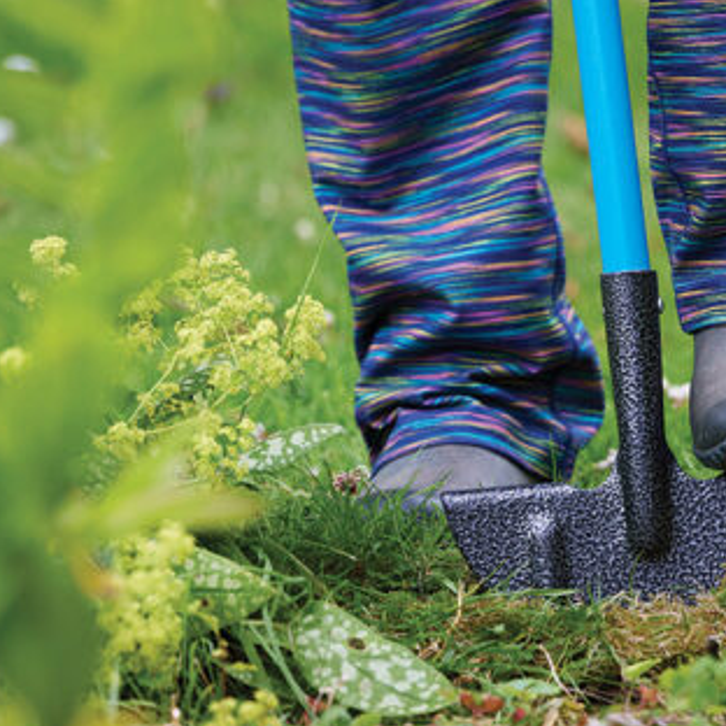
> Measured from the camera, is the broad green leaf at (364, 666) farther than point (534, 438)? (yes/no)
no
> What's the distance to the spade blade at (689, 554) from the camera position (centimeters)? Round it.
141
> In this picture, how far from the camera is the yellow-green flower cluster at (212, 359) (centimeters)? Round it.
139
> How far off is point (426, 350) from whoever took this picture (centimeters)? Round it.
155
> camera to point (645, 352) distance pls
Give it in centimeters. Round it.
141
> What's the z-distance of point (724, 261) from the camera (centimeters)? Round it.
146
